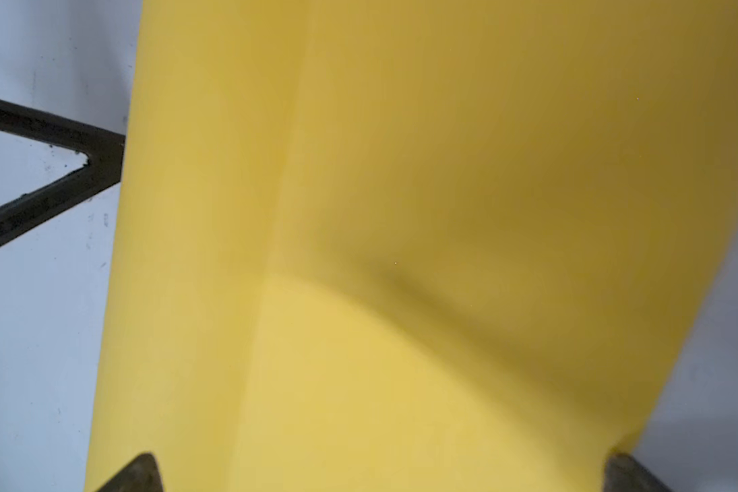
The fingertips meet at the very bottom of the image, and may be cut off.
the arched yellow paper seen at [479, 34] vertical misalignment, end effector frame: 8cm up
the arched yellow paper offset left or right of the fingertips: 2cm to the right
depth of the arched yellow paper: 10cm
